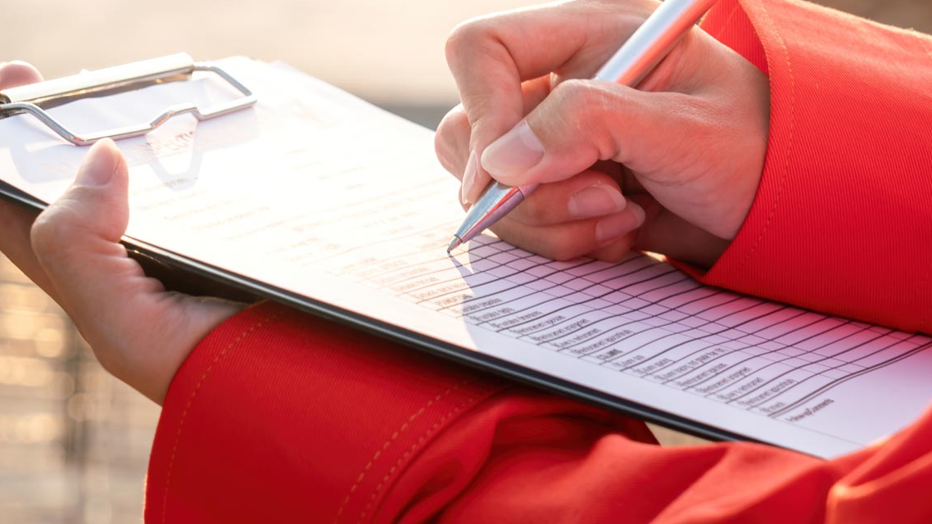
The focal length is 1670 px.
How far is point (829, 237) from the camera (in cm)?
41.9
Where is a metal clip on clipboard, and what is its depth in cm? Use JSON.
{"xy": [112, 86], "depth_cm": 47.7}
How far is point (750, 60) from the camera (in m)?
0.453
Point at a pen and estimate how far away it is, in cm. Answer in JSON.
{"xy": [684, 5], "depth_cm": 43.3}
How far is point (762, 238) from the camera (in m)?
0.420
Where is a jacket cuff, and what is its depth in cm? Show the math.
Pixel: (854, 164)
Endpoints: (812, 5), (898, 327)
Apparent size = sqrt((898 - 812)^2 + (327 - 5)^2) = 333 px
Physical size: about 8.4 cm
Distance from the camera = focal length * physical size / apparent size = 1670 * 8.4 / 333 = 42.1 cm
